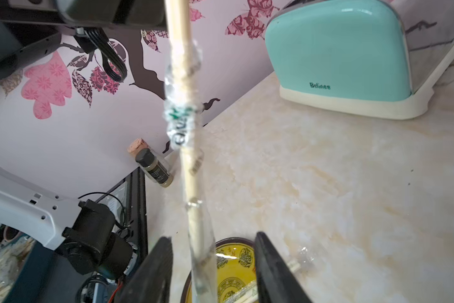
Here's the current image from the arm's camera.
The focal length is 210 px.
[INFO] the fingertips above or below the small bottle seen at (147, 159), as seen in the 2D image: Below.
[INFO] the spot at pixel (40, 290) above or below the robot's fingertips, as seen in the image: Below.
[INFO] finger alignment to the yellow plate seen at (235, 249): 0.034 m right / 0.216 m down.
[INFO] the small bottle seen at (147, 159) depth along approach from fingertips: 0.360 m.
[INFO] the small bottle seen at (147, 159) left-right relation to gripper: Left.
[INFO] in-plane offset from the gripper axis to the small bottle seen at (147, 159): 0.160 m left / 0.209 m down.
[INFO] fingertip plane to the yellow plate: 0.150 m.
